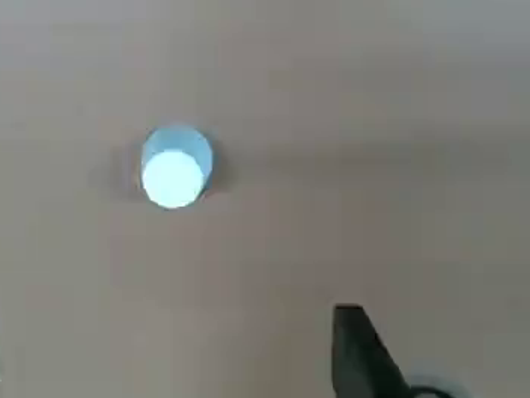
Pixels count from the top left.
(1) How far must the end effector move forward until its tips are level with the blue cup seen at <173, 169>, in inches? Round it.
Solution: 15 in.
